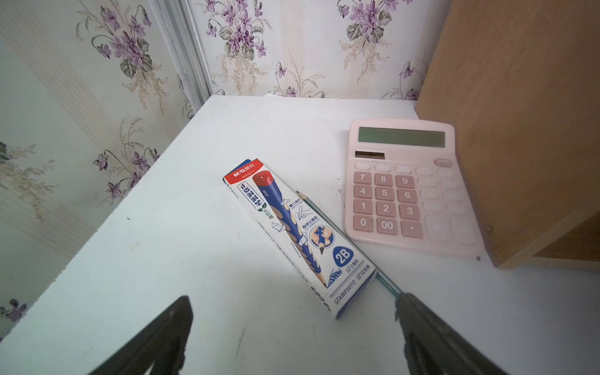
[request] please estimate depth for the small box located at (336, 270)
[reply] 173 millimeters.
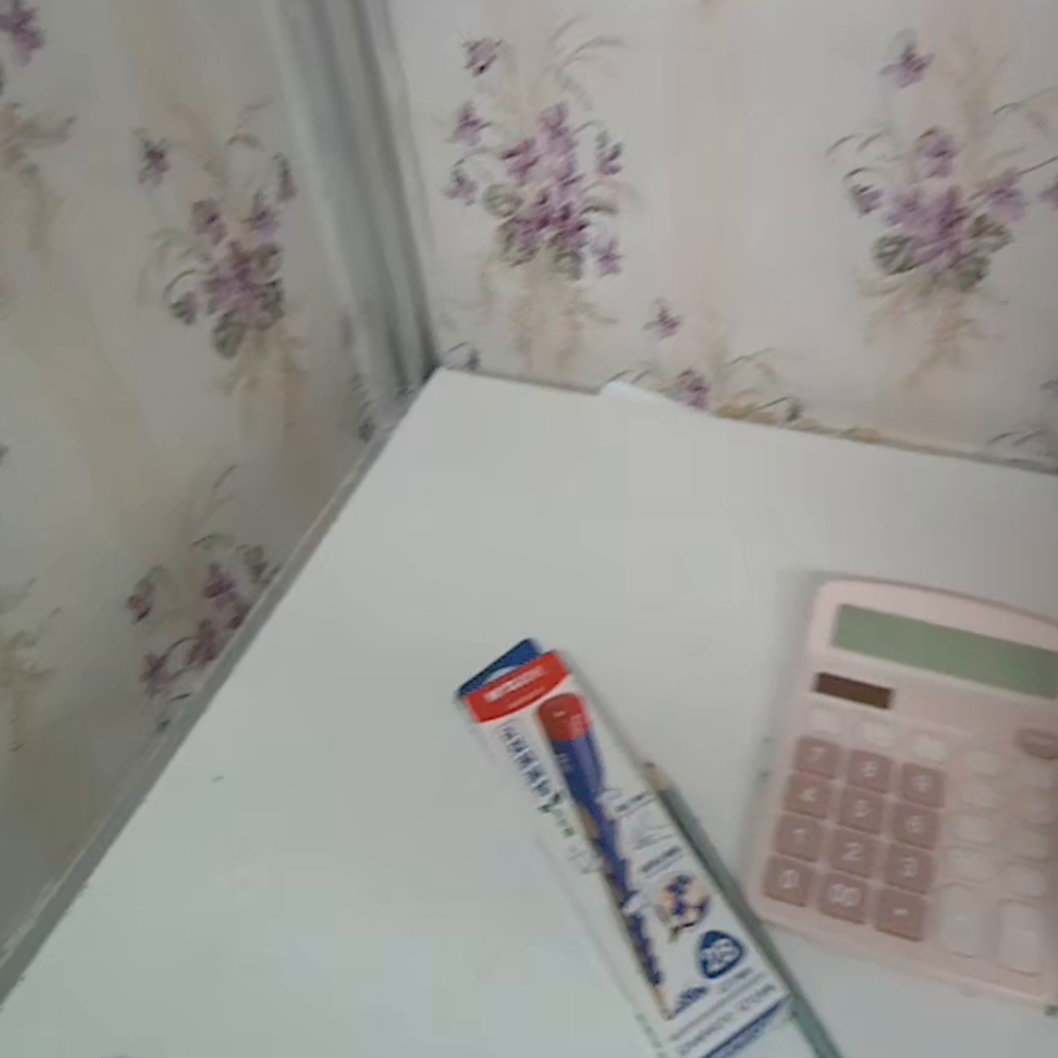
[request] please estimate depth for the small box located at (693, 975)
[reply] 378 millimeters.
